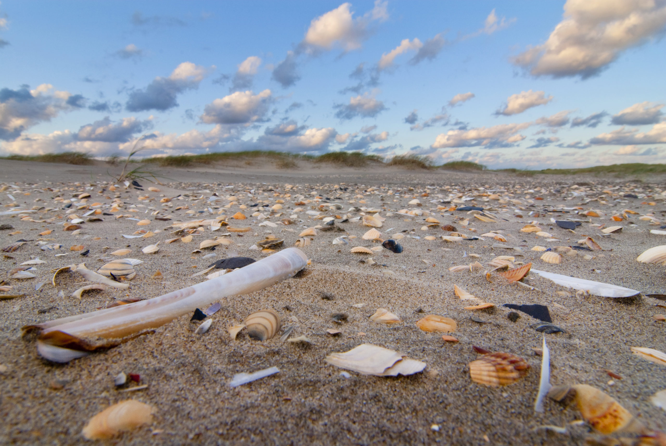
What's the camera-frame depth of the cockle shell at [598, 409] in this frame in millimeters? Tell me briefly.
133 mm or so.
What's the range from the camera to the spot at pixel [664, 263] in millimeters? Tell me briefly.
289 mm.
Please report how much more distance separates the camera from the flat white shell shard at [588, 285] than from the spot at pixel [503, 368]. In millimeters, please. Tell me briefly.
Roughly 97 mm.
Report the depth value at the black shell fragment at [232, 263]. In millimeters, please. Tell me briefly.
Close to 287 mm.
